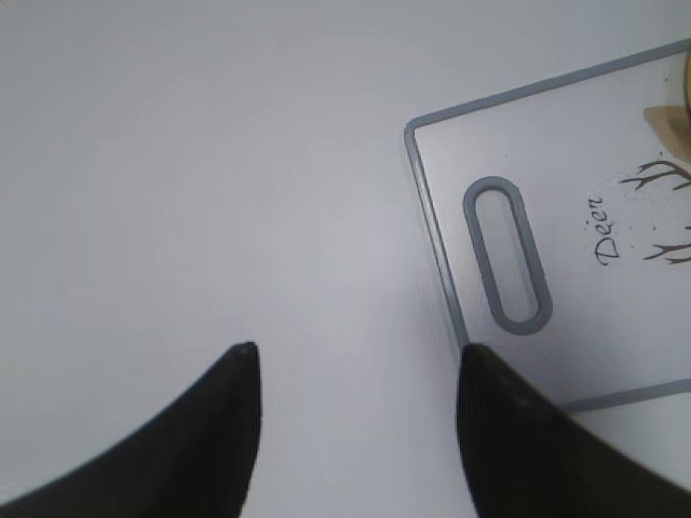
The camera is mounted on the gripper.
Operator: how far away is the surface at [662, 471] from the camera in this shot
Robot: Around 0.349 metres.
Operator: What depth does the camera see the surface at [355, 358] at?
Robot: Roughly 0.390 metres.
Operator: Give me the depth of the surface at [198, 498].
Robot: Roughly 0.076 metres.
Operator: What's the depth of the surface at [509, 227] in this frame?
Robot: The surface at [509, 227] sits about 0.374 metres away.
